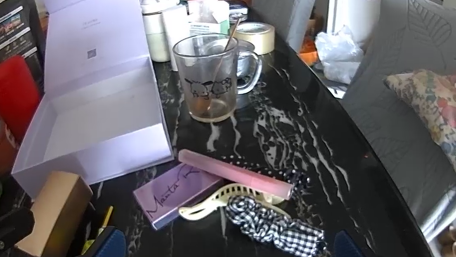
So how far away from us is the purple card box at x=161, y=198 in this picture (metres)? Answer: 0.257 m
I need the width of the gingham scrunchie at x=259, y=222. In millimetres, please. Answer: 28 mm
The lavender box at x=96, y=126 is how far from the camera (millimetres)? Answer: 380 mm
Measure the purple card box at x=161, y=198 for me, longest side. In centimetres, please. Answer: 8.0 cm
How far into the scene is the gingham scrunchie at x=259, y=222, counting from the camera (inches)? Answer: 8.7 in
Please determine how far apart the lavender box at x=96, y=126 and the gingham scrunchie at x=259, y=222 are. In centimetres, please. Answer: 31.4 cm
